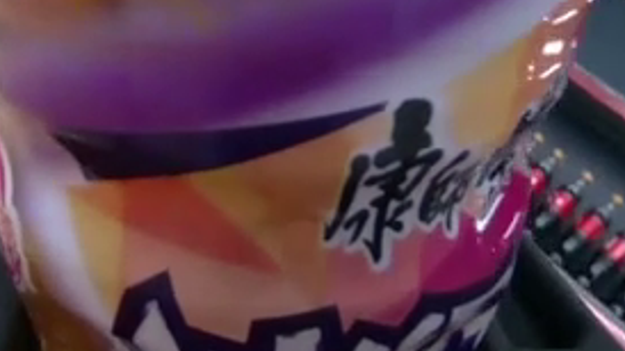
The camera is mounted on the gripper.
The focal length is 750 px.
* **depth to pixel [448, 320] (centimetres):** 8.0
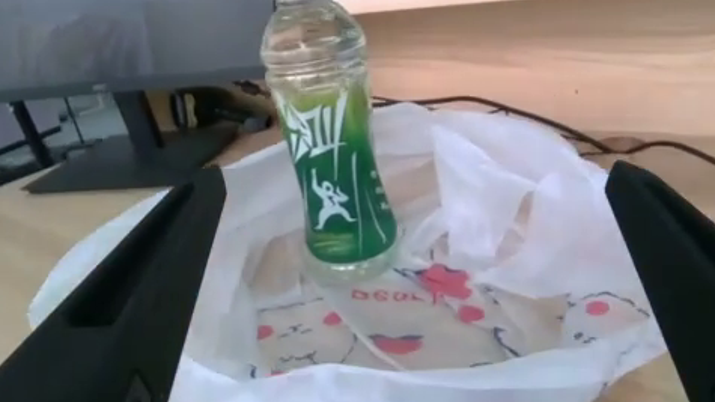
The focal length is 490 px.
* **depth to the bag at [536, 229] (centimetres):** 30.5
